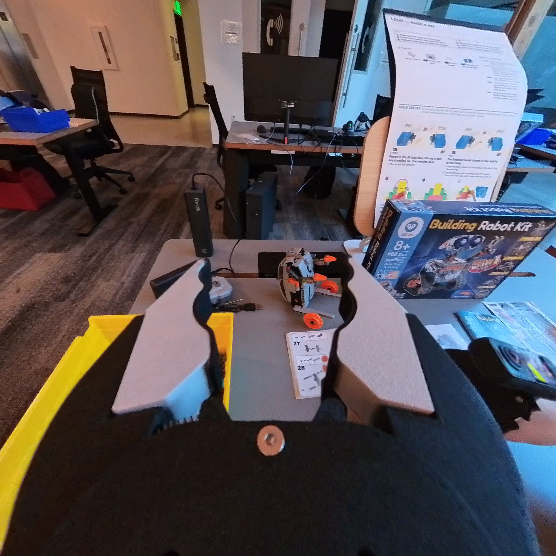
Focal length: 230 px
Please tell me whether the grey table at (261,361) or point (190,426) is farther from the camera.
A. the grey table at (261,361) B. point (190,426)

A. the grey table at (261,361)

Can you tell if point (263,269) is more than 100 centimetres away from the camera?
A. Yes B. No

B. No

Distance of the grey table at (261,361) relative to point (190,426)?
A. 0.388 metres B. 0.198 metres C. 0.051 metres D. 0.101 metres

A. 0.388 metres

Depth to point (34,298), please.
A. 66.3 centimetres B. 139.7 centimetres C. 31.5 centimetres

B. 139.7 centimetres

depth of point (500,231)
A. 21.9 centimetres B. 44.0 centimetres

B. 44.0 centimetres

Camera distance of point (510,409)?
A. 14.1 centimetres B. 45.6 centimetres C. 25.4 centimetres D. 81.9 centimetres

C. 25.4 centimetres

